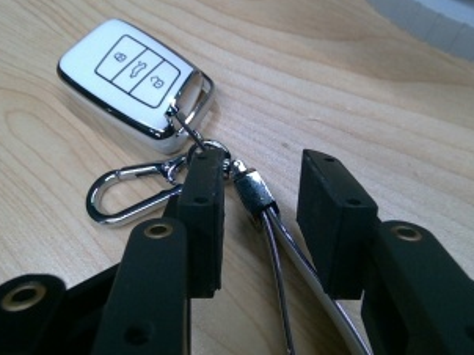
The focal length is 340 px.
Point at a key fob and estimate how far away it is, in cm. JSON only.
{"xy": [132, 76], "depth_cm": 12.6}
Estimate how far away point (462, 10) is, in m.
0.135
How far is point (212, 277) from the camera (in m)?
0.075
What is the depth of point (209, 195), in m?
0.075
